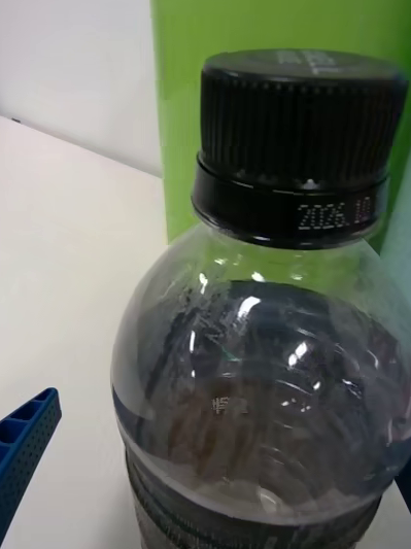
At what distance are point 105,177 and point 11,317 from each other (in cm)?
25.1

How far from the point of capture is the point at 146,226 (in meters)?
0.390

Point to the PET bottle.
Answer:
(263,381)

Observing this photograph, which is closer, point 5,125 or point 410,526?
point 410,526

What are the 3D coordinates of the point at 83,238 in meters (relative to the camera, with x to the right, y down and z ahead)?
(-0.111, -0.033, 0.371)

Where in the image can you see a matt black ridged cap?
[299, 170]

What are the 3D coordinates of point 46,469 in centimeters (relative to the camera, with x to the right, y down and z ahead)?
(-7.7, 9.5, 19.4)

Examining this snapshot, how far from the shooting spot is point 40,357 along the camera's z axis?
253 mm

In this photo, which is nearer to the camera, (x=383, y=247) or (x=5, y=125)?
(x=383, y=247)

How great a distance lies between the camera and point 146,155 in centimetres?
48.9

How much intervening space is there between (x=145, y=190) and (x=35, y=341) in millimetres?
242

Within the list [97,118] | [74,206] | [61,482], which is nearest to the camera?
[61,482]

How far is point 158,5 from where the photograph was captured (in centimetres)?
19.9

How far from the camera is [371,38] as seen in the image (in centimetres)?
16.6

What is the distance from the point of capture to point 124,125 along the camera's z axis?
0.491 m

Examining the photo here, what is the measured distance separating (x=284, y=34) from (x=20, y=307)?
0.794 ft

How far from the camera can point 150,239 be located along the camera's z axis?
0.371m

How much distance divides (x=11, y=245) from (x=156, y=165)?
0.202 meters

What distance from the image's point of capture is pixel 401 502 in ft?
0.601
